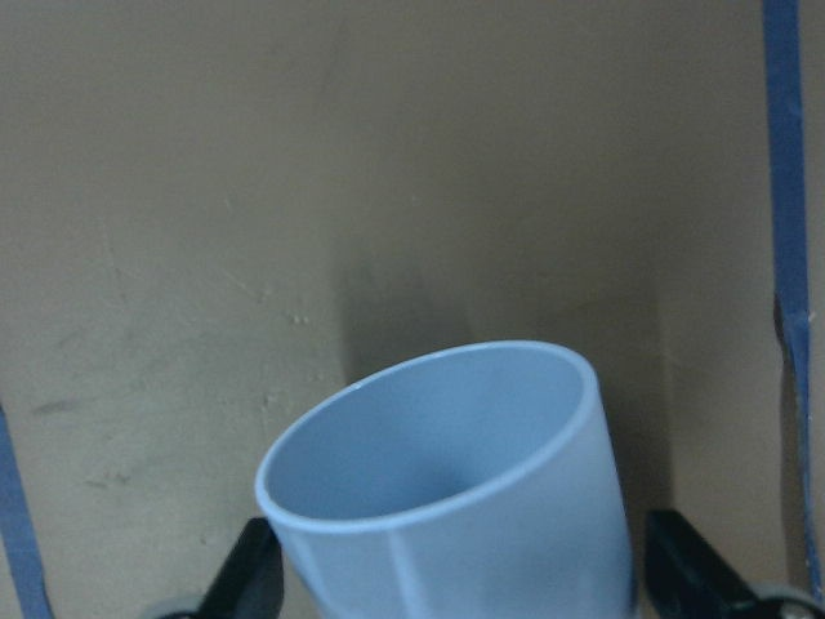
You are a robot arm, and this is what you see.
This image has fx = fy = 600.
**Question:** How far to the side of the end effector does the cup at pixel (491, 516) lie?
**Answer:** It comes to 3 millimeters right.

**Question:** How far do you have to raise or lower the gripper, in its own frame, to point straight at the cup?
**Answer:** 24 millimeters up in the wrist view.

